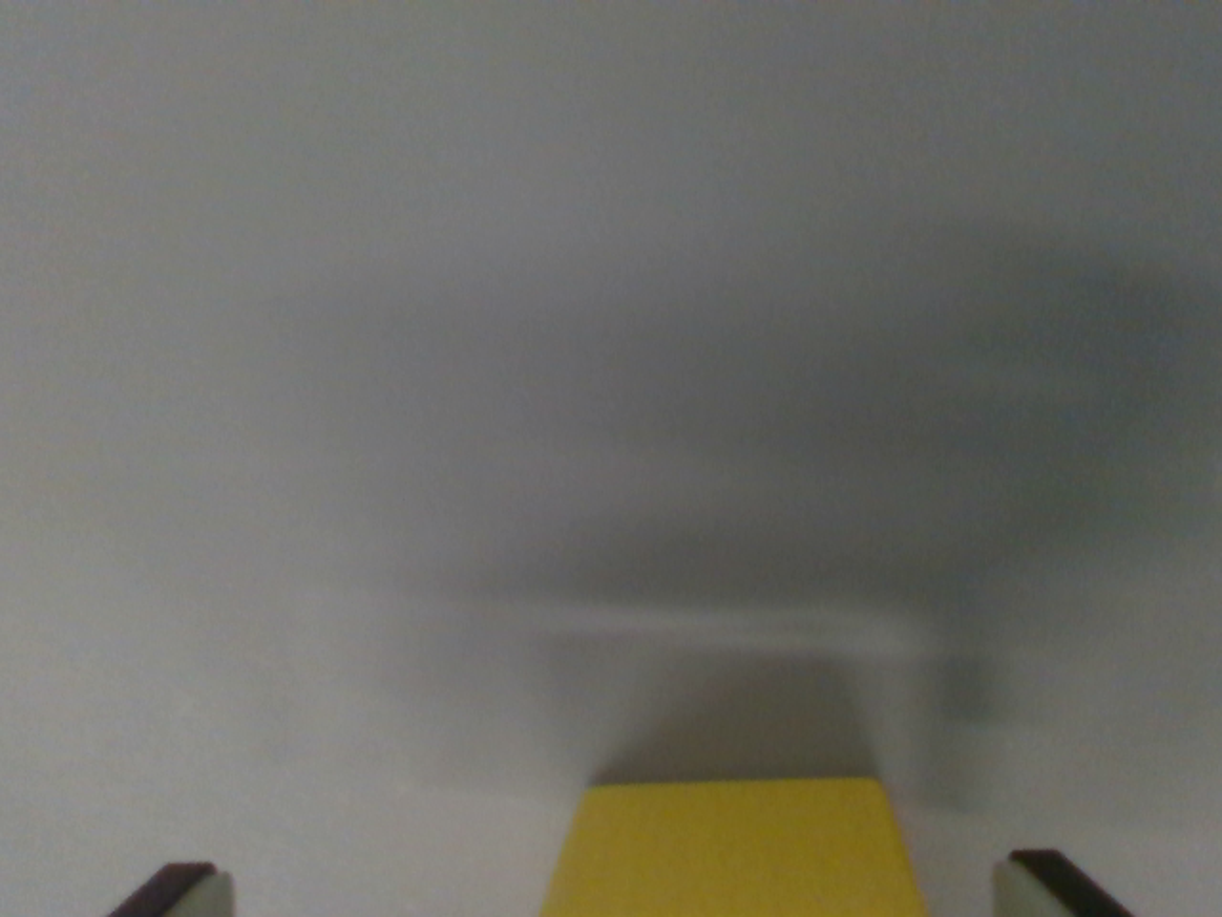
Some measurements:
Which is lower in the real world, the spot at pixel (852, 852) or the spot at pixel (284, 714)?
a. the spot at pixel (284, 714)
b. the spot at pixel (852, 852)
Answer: a
